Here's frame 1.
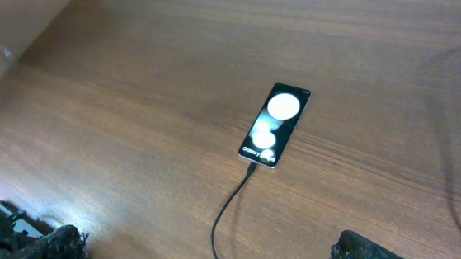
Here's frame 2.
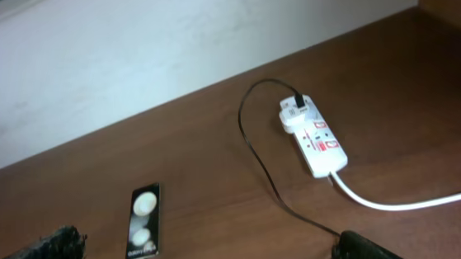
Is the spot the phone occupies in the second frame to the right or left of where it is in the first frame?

left

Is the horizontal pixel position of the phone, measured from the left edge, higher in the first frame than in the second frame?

yes

